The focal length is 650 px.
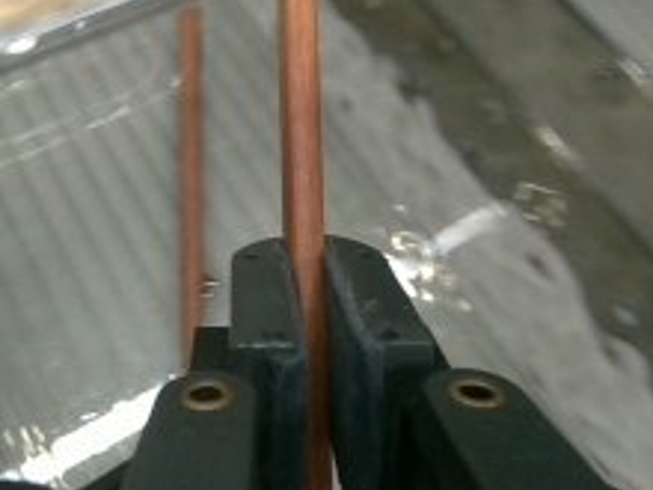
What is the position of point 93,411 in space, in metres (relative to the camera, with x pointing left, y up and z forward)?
(0.069, -0.049, 0.183)

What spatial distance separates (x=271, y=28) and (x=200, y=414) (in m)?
0.216

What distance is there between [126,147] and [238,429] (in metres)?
0.180

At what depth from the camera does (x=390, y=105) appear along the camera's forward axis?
21.1cm

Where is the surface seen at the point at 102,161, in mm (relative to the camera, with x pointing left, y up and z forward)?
(80, 29, 220)

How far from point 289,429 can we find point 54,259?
0.151 meters

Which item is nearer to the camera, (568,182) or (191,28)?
(568,182)

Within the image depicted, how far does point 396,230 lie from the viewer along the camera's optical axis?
22.7 cm

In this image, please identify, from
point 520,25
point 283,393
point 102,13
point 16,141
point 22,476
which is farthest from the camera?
point 102,13

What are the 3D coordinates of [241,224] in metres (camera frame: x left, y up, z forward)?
(0.030, 0.007, 0.220)

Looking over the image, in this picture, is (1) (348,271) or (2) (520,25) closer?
(1) (348,271)

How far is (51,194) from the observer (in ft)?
0.694

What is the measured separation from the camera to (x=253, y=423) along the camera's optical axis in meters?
0.067

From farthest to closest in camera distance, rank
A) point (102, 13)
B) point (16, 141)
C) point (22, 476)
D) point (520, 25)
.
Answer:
point (102, 13) > point (16, 141) > point (520, 25) > point (22, 476)

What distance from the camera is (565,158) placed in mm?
205

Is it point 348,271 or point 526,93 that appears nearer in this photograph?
point 348,271

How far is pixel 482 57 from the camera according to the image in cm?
21.2

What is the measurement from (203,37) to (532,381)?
0.175 m

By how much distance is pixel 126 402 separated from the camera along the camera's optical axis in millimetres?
186

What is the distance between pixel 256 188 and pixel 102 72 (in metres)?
0.077

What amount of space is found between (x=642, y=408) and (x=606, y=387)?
0.011 m

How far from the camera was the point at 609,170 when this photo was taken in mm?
195

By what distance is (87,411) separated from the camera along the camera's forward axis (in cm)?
18.3
